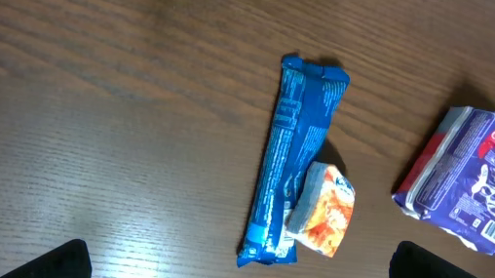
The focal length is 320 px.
Query: How far in front of the tool tip does the purple pack at (x=468, y=185) sit along the gripper's pointing direction, ignoring sideways offset? Report lengths in mm. No need to be exact. Just the number.
Result: 184
Query: Would the gripper have to move left or right to meet the purple pack at (x=468, y=185)?
Result: right
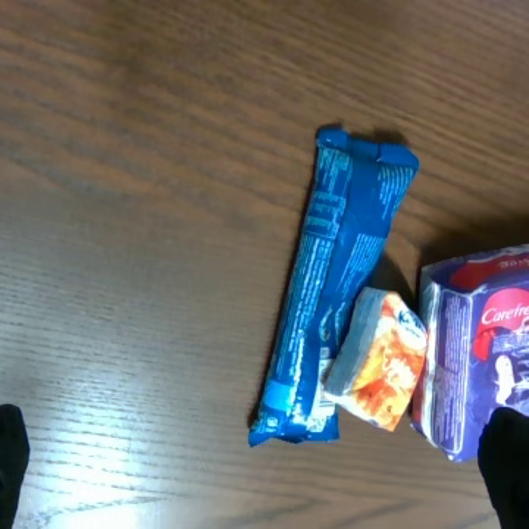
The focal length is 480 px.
Query: How far in front of the tool tip does the purple pack at (x=516, y=301) sit along the gripper's pointing direction, ignoring sideways offset? Report lengths in mm. No need to be exact. Just the number.
Result: 171
Query: Would the gripper have to move left or right to meet the purple pack at (x=516, y=301)?
Result: right
